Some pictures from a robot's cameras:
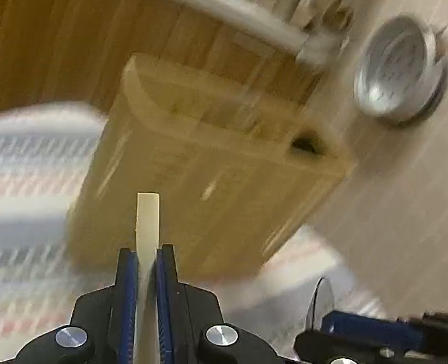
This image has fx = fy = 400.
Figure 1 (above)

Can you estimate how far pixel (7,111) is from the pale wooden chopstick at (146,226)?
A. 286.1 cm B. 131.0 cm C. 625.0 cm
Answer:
B. 131.0 cm
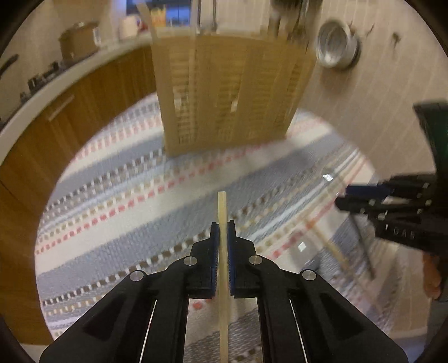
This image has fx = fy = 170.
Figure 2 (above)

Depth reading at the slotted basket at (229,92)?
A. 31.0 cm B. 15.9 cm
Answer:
B. 15.9 cm
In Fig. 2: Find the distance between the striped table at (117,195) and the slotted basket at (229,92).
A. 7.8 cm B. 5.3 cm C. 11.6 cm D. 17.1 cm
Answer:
D. 17.1 cm
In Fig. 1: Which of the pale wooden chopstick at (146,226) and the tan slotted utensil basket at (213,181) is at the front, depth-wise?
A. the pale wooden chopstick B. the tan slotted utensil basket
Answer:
A. the pale wooden chopstick
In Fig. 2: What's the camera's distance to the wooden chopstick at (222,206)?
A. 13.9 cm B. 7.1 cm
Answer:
A. 13.9 cm
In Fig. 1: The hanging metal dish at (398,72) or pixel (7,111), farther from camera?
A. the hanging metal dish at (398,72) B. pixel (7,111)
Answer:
B. pixel (7,111)
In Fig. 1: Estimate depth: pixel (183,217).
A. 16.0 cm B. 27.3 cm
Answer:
B. 27.3 cm
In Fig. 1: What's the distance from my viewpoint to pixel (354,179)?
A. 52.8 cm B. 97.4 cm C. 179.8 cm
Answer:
B. 97.4 cm
